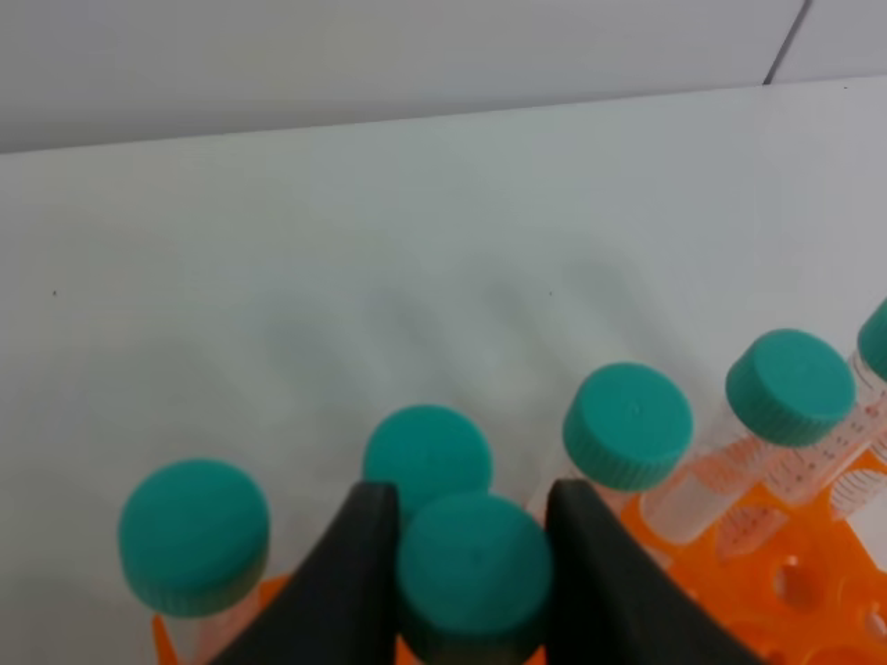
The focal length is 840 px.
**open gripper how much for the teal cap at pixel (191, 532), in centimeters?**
2.0

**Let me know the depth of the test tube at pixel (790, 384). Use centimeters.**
14.6

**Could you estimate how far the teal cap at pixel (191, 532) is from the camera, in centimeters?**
11.5

